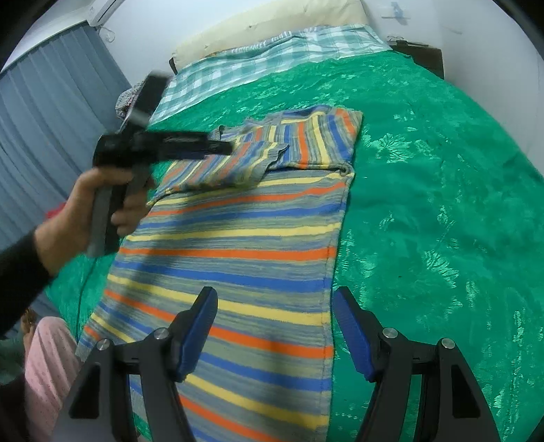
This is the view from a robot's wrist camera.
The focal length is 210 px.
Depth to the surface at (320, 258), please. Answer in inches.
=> 7.1 in
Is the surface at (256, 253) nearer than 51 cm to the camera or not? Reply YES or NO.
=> YES
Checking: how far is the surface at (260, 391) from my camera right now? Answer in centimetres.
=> 12.1 cm
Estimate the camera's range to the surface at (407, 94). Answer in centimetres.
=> 30.5 cm
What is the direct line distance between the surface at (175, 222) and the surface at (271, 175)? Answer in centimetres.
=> 16.3 cm
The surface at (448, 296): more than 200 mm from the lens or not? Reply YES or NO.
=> NO
